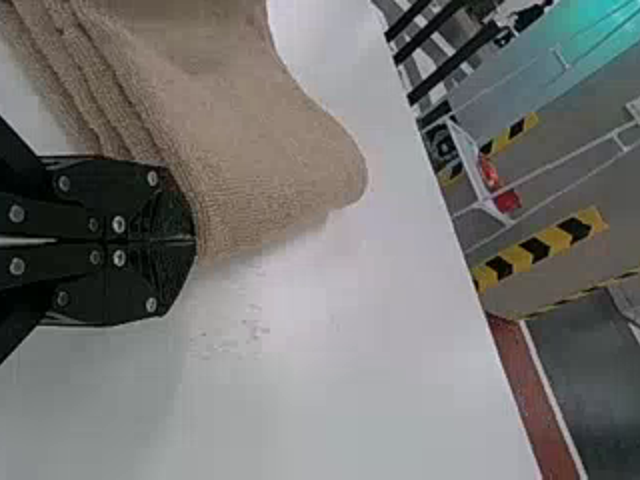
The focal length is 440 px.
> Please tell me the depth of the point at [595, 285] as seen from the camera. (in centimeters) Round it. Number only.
233
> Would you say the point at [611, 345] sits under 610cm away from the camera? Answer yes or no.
yes
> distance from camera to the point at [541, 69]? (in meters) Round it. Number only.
2.19
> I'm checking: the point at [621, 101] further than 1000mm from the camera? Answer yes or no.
yes
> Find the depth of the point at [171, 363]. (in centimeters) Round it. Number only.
20
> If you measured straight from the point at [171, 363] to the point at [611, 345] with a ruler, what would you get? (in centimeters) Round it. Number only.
517
